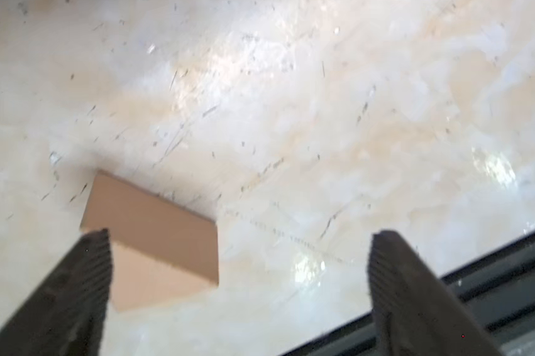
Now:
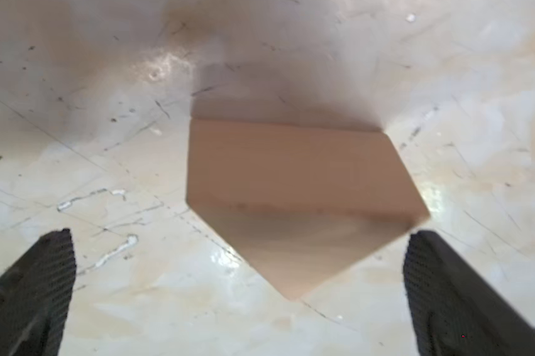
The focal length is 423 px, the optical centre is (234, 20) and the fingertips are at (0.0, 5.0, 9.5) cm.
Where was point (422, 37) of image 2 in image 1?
[348, 41]
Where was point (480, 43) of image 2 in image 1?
[391, 36]
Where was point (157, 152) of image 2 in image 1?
[188, 161]
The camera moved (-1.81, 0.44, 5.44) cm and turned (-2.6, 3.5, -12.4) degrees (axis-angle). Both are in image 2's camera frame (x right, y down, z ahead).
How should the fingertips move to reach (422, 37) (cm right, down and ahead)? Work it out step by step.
Same point in image 1: (348, 41)
Lens distortion: small
With the camera's turn undone = (348, 41) rotated by (2.6, -3.5, 12.4) degrees = (316, 43)
Disparity in x = 316 - 422 = -106 px
Pixels from centre = 316 - 234 = 82 px
Depth = (focal length · move right - pixels from centre · move ahead) / disparity = (423 · (-1.81) - 82 · 5.44) / (-106) = (-765.63 - 446.08) / (-106) = -1211.71 / (-106) = 11.4 cm
Right of the camera = (x - centre x) · depth / focal length = (422 - 234) · 11.4 / 423 = 5.1 cm
Down from the camera = (y - centre y) · depth / focal length = (37 - 20) · 11.4 / 423 = 0.5 cm
From the fingertips = (right, down, depth) - fingertips = (5.1, 0.5, 11.4) - (0.0, 5.0, 9.5) = (5.1, -4.5, 1.9) cm
Between the fingers? no
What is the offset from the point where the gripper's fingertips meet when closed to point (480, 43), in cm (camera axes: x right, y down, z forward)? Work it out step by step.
Same point in image 1: (391, 36)
Lens distortion: small
With the camera's turn undone = (391, 36) rotated by (2.6, -3.5, 12.4) degrees = (357, 47)
Disparity in x = 357 - 480 = -123 px
Pixels from centre = 357 - 234 = 123 px
Depth = (focal length · move right - pixels from centre · move ahead) / disparity = (423 · (-1.81) - 123 · 5.44) / (-123) = (-765.63 - 669.12) / (-123) = -1434.75 / (-123) = 11.7 cm
Right of the camera = (x - centre x) · depth / focal length = (480 - 234) · 11.7 / 423 = 6.8 cm
Down from the camera = (y - centre y) · depth / focal length = (43 - 20) · 11.7 / 423 = 0.6 cm
From the fingertips = (right, down, depth) - fingertips = (6.8, 0.6, 11.7) - (0.0, 5.0, 9.5) = (6.8, -4.4, 2.2) cm
Between the fingers? no
